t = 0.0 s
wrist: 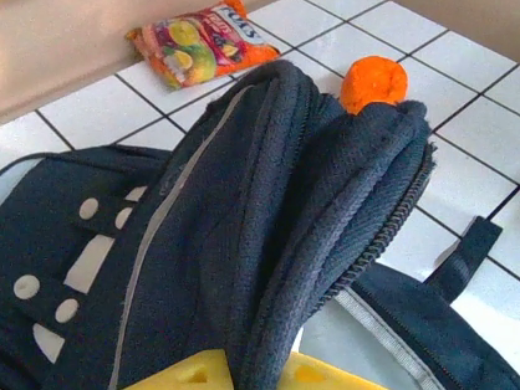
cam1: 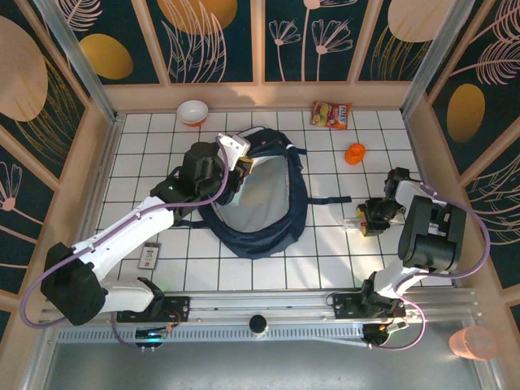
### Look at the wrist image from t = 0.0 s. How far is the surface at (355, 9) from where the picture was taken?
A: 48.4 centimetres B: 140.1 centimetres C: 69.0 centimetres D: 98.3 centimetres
C

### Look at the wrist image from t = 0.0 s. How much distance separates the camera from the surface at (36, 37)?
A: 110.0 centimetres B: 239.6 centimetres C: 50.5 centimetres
C

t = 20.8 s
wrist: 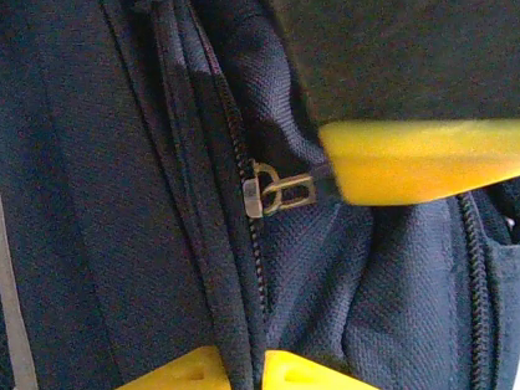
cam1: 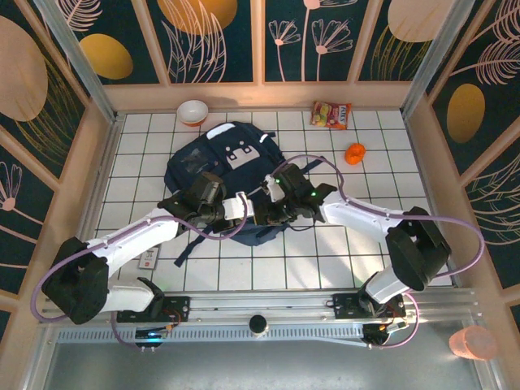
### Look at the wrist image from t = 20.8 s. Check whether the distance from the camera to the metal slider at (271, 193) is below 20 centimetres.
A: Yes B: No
A

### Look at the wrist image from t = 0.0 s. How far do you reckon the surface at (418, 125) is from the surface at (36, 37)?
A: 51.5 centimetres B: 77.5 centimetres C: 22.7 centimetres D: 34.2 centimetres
A

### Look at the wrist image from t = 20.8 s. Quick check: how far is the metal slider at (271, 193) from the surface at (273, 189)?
0.2 centimetres

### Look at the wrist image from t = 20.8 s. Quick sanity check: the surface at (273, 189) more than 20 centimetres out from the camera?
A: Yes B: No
B

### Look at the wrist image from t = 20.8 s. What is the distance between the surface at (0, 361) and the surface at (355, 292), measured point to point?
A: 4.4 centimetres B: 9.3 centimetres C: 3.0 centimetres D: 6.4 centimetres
B

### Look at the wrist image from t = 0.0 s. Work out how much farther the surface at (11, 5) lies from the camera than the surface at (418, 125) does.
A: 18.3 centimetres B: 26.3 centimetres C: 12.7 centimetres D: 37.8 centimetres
D

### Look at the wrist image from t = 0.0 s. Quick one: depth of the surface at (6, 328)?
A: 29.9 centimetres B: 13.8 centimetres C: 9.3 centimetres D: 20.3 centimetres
A

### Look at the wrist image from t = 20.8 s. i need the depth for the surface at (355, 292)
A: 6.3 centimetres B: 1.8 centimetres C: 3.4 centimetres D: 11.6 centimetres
D

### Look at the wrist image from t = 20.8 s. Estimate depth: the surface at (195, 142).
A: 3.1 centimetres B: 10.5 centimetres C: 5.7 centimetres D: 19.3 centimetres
B

